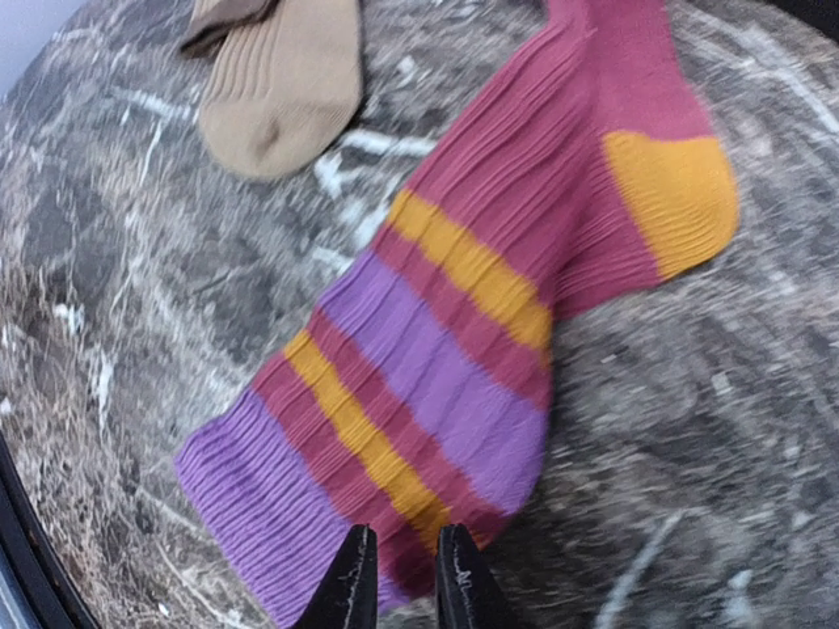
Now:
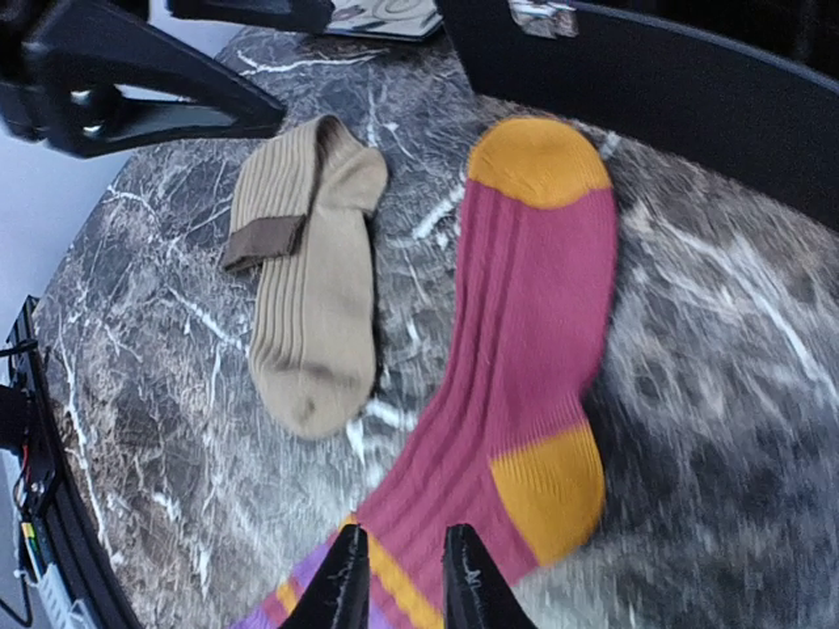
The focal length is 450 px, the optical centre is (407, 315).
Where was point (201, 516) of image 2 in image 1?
[108, 317]
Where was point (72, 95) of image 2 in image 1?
out of view
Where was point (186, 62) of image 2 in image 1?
moved
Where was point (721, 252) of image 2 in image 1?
[734, 32]
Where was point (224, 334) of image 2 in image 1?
[170, 107]
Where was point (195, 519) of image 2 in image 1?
[101, 322]
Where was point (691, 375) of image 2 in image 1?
[726, 116]
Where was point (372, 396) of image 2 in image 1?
[351, 127]
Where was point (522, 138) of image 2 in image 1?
out of view
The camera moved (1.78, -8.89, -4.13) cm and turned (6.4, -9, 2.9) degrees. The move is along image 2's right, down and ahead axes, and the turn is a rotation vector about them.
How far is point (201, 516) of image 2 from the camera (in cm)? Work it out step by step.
Same point in image 1: (108, 317)
Lens distortion: too large to triangulate
Depth by eye ≈ 21.9 cm
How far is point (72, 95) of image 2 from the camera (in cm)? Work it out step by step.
Same point in image 1: out of view, so can't triangulate
Depth by eye ≈ 10.0 cm
